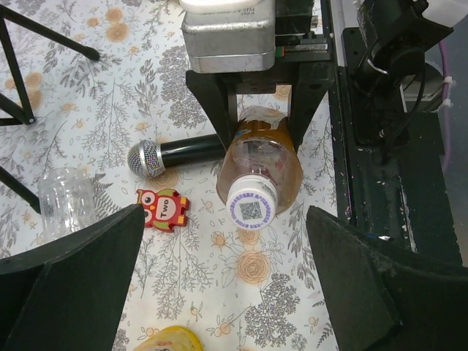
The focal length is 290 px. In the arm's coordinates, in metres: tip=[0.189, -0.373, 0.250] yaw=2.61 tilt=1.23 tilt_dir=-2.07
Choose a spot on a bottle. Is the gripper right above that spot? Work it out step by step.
Bottle: at (260, 175)
Going straight down, the gripper lands at: (228, 221)
Offset right in the picture ≈ 0.020 m
Offset up in the picture ≈ 0.028 m
Picture right, in the arm's axes = (cos(yaw), sin(yaw)) = (cos(2.61), sin(2.61)) = (-0.862, 0.507)
Picture up, in the arm's axes = (-sin(yaw), cos(yaw)) = (-0.507, -0.862)
Move = offset right · picture right + offset up · picture up = 0.020 · (-0.862, 0.507) + 0.028 · (-0.507, -0.862) = (-0.031, -0.014) m
Target = tip + move = (0.189, -0.373) + (-0.031, -0.014) = (0.158, -0.387) m
Length of the move = √((-0.031)² + (-0.014)²) = 0.034 m
Lined up (within 0.02 m)? 0.034 ≥ 0.02, so no
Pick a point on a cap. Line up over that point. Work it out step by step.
Cap: at (252, 197)
Going straight down, the gripper lands at: (228, 221)
Offset right in the picture ≈ 0.014 m
Offset up in the picture ≈ 0.012 m
Picture right, in the arm's axes = (cos(yaw), sin(yaw)) = (cos(2.61), sin(2.61)) = (-0.862, 0.507)
Picture up, in the arm's axes = (-sin(yaw), cos(yaw)) = (-0.507, -0.862)
Move = offset right · picture right + offset up · picture up = 0.014 · (-0.862, 0.507) + 0.012 · (-0.507, -0.862) = (-0.018, -0.003) m
Target = tip + move = (0.189, -0.373) + (-0.018, -0.003) = (0.171, -0.376) m
Length of the move = √((-0.018)² + (-0.003)²) = 0.018 m
Lined up before moving (within 0.02 m)? 0.018 < 0.02, so yes
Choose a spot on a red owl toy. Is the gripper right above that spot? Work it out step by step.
Red owl toy: at (164, 206)
Going straight down, the gripper lands at: (228, 221)
Offset right in the picture ≈ -0.096 m
Offset up in the picture ≈ 0.057 m
Picture right, in the arm's axes = (cos(yaw), sin(yaw)) = (cos(2.61), sin(2.61)) = (-0.862, 0.507)
Picture up, in the arm's axes = (-sin(yaw), cos(yaw)) = (-0.507, -0.862)
Move = offset right · picture right + offset up · picture up = -0.096 · (-0.862, 0.507) + 0.057 · (-0.507, -0.862) = (0.054, -0.098) m
Target = tip + move = (0.189, -0.373) + (0.054, -0.098) = (0.243, -0.471) m
Length of the move = √(0.054² + (-0.098)²) = 0.112 m
Lined up (within 0.02 m)? 0.112 ≥ 0.02, so no
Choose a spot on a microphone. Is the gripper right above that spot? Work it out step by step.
Microphone: at (148, 159)
Going straight down, the gripper lands at: (228, 221)
Offset right in the picture ≈ -0.112 m
Offset up in the picture ≈ 0.110 m
Picture right, in the arm's axes = (cos(yaw), sin(yaw)) = (cos(2.61), sin(2.61)) = (-0.862, 0.507)
Picture up, in the arm's axes = (-sin(yaw), cos(yaw)) = (-0.507, -0.862)
Move = offset right · picture right + offset up · picture up = -0.112 · (-0.862, 0.507) + 0.110 · (-0.507, -0.862) = (0.041, -0.152) m
Target = tip + move = (0.189, -0.373) + (0.041, -0.152) = (0.230, -0.525) m
Length of the move = √(0.041² + (-0.152)²) = 0.157 m
Lined up (within 0.02 m)? 0.157 ≥ 0.02, so no
